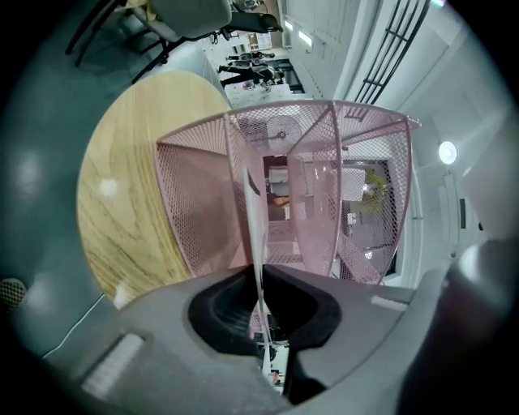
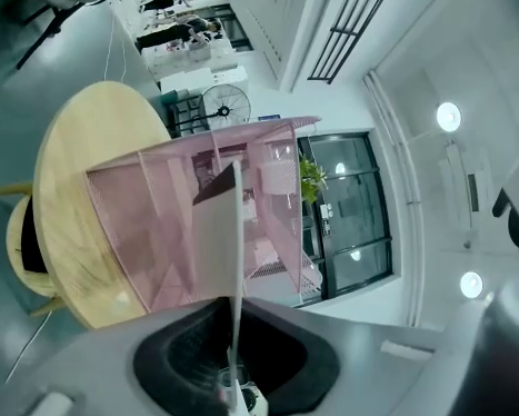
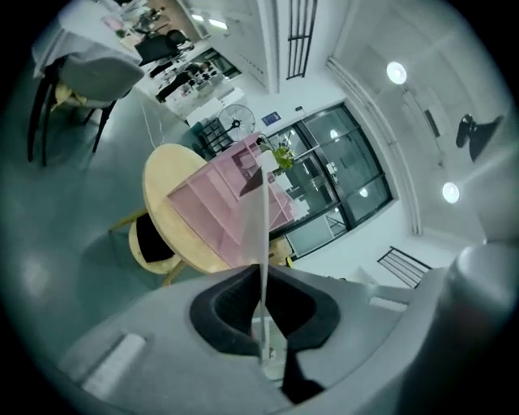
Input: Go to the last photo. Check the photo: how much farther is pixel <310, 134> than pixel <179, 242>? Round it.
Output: Roughly 2.7 metres farther from the camera.
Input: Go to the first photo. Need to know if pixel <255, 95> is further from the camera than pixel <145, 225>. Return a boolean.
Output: True
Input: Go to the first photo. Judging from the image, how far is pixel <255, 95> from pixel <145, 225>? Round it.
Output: Around 4.1 metres, point to point.
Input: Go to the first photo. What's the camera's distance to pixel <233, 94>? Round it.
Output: Looks like 2.9 metres.
